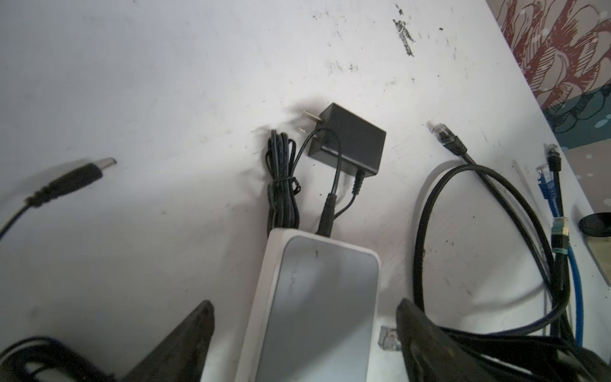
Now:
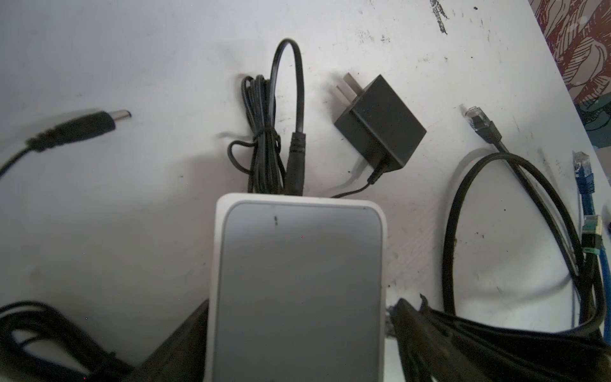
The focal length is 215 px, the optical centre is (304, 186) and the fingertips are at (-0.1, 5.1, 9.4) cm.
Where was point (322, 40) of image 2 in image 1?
[293, 75]
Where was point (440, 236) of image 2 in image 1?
[410, 247]
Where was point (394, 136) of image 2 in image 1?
[366, 158]
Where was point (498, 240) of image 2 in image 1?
[468, 246]
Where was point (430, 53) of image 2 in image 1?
[397, 76]
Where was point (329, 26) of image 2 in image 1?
[299, 61]
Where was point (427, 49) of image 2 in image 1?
[394, 72]
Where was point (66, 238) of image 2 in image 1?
[64, 277]
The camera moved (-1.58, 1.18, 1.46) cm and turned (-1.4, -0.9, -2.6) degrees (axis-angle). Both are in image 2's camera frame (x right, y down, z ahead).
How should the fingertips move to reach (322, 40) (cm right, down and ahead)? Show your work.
In image 1: (293, 75)
Lens distortion: small
Without the rotation = (293, 75) rotated by (1.4, 0.9, 2.6) degrees = (301, 68)
Shift in y = 68 - 40 = 28 px
Pixels from centre = 68 - 186 = -118 px
Depth = (focal length * move down - pixels from centre * move ahead) / shift = (215 * 1.18 - (-118) * 1.46) / 28 = (253.7 - (-172.28)) / 28 = 425.98 / 28 = 15.2 cm
Right of the camera ~ 1.3 cm
Down from the camera ~ -9.6 cm
Offset = (right, down, depth) - fingertips = (1.3, -9.6, 15.2) - (-0.1, 5.1, 9.4) = (1.4, -14.7, 5.8) cm
Would the fingertips close on that exact spot? no
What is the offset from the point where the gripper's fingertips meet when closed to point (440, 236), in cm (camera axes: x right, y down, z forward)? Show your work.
In image 1: (410, 247)
Lens distortion: small
Without the rotation = (410, 247) rotated by (1.4, 0.9, 2.6) degrees = (411, 247)
Shift in x = 411 - 440 = -29 px
Pixels from centre = 411 - 304 = 107 px
Depth = (focal length * move right - pixels from centre * move ahead) / shift = (215 * (-1.58) - 107 * 1.46) / (-29) = (-339.7 - 156.22) / (-29) = -495.92 / (-29) = 17.1 cm
Right of the camera ~ 10.9 cm
Down from the camera ~ 3.8 cm
Offset = (right, down, depth) - fingertips = (10.9, 3.8, 17.1) - (-0.1, 5.1, 9.4) = (11.0, -1.3, 7.7) cm
Would the fingertips close on that exact spot? no
